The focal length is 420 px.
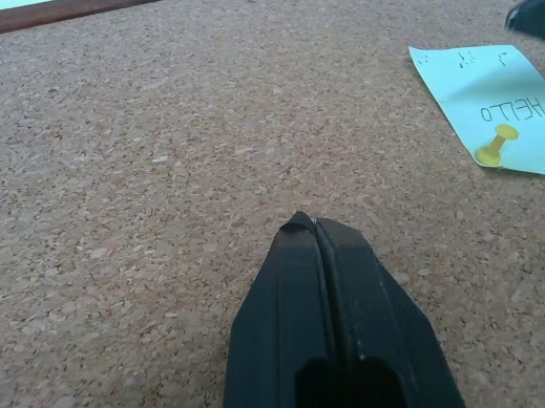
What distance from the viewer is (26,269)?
0.102m

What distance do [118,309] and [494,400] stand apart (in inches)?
3.28

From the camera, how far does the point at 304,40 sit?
0.185 metres

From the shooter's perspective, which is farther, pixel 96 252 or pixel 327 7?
pixel 327 7

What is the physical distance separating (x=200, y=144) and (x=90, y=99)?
0.156ft

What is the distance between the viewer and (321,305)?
0.066 metres

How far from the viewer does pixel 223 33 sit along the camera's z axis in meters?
0.186

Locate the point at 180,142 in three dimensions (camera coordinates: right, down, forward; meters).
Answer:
(-0.030, -0.020, 0.135)

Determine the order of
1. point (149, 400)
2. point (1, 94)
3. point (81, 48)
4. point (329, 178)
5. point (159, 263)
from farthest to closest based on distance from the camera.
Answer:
1. point (81, 48)
2. point (1, 94)
3. point (329, 178)
4. point (159, 263)
5. point (149, 400)

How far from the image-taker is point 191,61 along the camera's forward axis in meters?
0.168

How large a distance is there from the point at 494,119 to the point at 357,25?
3.24 inches

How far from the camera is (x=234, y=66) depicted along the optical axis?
16.7cm

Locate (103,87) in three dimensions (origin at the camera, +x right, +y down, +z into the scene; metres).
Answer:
(-0.062, -0.043, 0.153)

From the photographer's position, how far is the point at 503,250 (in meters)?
0.111

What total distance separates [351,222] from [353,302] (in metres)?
0.050

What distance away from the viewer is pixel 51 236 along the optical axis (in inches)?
4.26

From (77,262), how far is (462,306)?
94mm

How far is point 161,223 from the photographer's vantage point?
0.369 feet

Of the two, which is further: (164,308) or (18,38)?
(18,38)

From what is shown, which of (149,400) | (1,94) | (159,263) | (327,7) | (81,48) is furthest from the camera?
(327,7)

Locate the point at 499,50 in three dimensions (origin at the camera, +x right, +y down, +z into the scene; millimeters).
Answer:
(103, -70, 185)

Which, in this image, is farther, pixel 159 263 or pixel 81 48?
pixel 81 48
